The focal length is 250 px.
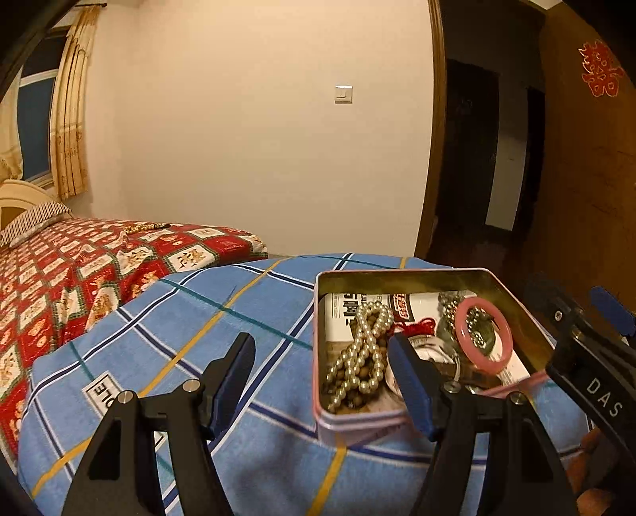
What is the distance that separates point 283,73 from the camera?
3.121 feet

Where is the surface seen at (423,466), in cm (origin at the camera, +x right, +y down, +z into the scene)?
(6.8, 12.8, 11.4)

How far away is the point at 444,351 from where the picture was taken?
184 millimetres

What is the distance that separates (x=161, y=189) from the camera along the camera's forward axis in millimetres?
1469

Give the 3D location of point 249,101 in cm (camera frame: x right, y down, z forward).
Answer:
(-39.4, -95.6, 106.2)

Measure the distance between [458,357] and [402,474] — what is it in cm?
10.2

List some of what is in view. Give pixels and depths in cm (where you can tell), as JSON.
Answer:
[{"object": "blue cloth", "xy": [167, 341], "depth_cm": 20.0}, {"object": "bedspread", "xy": [80, 270]}, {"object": "tin", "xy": [402, 422], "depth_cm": 11.5}]

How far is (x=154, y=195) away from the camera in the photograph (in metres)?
1.51

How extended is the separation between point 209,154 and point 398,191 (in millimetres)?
1130

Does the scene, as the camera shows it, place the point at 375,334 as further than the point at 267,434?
Yes

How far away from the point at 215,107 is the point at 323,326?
1.50 m

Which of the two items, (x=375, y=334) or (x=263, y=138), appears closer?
(x=375, y=334)

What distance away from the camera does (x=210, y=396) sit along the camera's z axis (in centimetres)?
6.8

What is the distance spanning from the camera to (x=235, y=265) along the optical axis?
1.042 feet

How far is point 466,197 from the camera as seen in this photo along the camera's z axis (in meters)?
2.37

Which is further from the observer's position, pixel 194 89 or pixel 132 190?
pixel 132 190

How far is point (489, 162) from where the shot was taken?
82.00 inches

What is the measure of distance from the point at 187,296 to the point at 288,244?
3.990 feet
